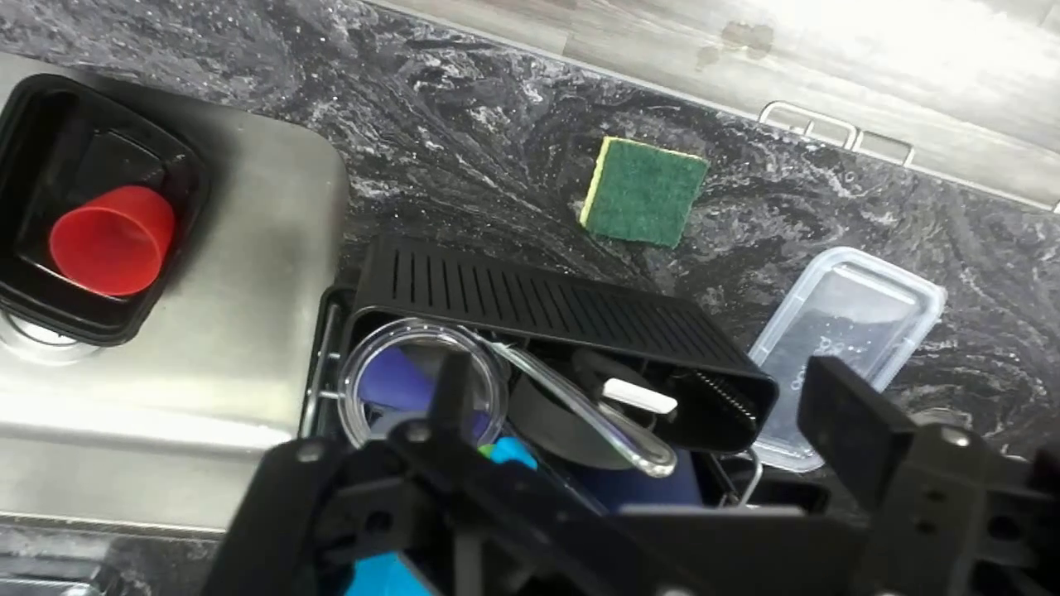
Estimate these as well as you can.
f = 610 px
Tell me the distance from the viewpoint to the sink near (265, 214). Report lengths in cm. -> Around 57.6 centimetres.
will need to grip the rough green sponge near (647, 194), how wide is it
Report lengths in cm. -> Around 8.1 centimetres.
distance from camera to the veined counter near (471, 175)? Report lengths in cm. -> Around 44.4 centimetres.
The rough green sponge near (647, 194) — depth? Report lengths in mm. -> Around 454 millimetres.
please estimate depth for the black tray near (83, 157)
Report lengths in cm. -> Around 52.8 centimetres.
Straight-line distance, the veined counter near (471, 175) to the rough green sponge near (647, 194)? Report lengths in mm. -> Around 131 millimetres.
